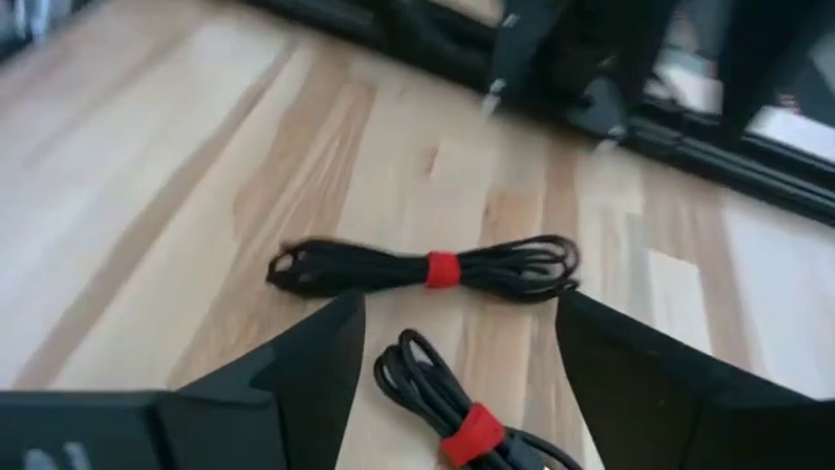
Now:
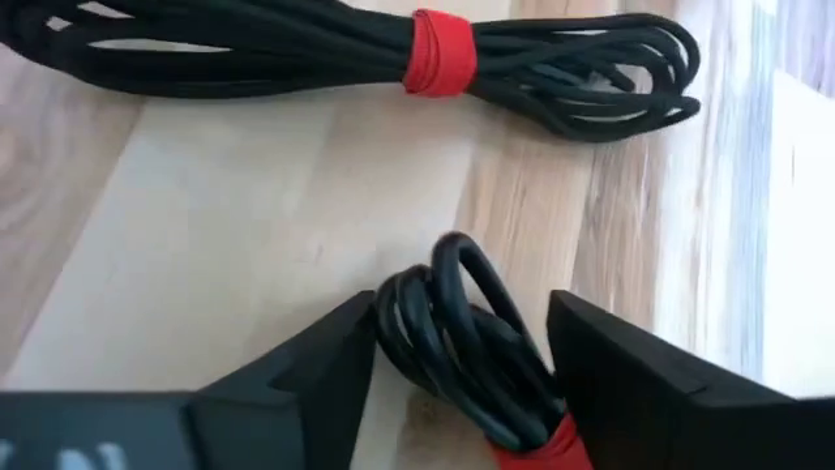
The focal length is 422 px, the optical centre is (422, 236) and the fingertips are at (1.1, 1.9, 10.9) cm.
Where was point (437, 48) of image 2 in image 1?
[440, 267]
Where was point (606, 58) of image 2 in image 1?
[527, 261]
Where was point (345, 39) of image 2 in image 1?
[399, 270]
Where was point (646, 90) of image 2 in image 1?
[557, 275]
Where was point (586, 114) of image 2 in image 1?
[523, 289]
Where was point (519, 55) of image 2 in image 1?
[481, 266]
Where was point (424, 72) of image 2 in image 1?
[435, 278]
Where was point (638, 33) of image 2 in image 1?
[539, 247]
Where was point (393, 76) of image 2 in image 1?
[422, 282]
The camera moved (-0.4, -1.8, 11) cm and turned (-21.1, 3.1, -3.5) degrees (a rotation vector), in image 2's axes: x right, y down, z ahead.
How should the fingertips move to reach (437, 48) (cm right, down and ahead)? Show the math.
Same point in image 1: (440, 267)
Lens distortion: small
Without the rotation = (440, 267) rotated by (21.1, -3.1, 3.5) degrees = (420, 108)
Shift in y = 108 - 48 = 60 px
Pixels from centre = 108 - 236 = -128 px
Depth = (focal length · move down - pixels from centre · move ahead) / shift = (422 · (-1.8) - (-128) · 11) / 60 = (-759.6 - (-1408)) / 60 = 648.4 / 60 = 10.8 cm
Right of the camera = (x - centre x) · depth / focal length = (437 - 422) · 10.8 / 422 = 0.4 cm
Down from the camera = (y - centre y) · depth / focal length = (48 - 236) · 10.8 / 422 = -4.8 cm
Offset = (right, down, depth) - fingertips = (0.4, -4.8, 10.8) - (1.1, 1.9, 10.9) = (-0.7, -6.7, -0.1) cm
Would closing now pinch that exact spot? no
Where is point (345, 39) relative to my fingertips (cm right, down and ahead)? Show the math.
Same point in image 1: (399, 270)
Lens distortion: small
Without the rotation = (399, 270) rotated by (21.1, -3.1, 3.5) degrees = (377, 109)
Shift in y = 109 - 39 = 70 px
Pixels from centre = 109 - 236 = -127 px
Depth = (focal length · move down - pixels from centre · move ahead) / shift = (422 · (-1.8) - (-127) · 11) / 70 = (-759.6 - (-1397)) / 70 = 637.4 / 70 = 9.1 cm
Right of the camera = (x - centre x) · depth / focal length = (345 - 422) · 9.1 / 422 = -1.7 cm
Down from the camera = (y - centre y) · depth / focal length = (39 - 236) · 9.1 / 422 = -4.2 cm
Offset = (right, down, depth) - fingertips = (-1.7, -4.2, 9.1) - (1.1, 1.9, 10.9) = (-2.8, -6.1, -1.8) cm
Would closing now pinch that exact spot? no
